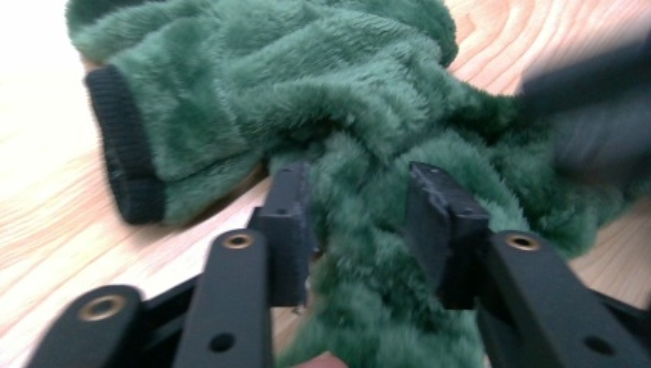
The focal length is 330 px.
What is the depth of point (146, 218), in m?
0.111
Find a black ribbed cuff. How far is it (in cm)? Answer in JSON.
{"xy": [122, 144], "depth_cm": 10.6}
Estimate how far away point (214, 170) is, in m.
0.121
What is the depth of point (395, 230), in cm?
10.1
